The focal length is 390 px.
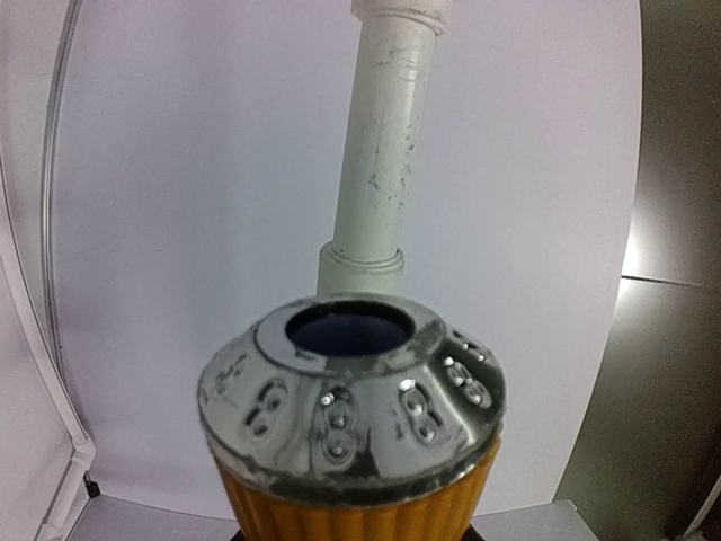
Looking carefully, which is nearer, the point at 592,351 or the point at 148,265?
the point at 148,265

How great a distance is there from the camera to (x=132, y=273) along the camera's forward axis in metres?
0.481

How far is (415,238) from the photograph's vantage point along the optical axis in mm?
516

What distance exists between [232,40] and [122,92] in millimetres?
167

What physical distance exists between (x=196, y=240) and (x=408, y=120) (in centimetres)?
42.1

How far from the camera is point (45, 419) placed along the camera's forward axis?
0.409 meters

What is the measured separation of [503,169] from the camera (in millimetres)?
510

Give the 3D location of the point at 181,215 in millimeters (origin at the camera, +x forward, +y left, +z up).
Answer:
(473, 223, 73)

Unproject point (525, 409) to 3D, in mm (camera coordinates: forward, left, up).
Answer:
(603, -302, -241)

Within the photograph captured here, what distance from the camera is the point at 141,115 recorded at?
43.7cm

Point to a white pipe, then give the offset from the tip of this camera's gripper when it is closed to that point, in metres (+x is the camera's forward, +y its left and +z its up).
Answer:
(377, 169), offset (0.038, -0.007, 0.087)

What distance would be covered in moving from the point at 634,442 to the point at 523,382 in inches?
20.30

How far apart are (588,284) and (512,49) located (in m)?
0.395

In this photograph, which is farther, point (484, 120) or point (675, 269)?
point (675, 269)

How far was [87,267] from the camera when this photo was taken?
1.540ft

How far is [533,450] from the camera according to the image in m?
0.629

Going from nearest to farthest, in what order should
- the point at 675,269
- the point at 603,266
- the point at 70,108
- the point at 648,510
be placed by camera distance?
the point at 70,108
the point at 603,266
the point at 675,269
the point at 648,510

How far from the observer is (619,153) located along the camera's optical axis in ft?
1.725
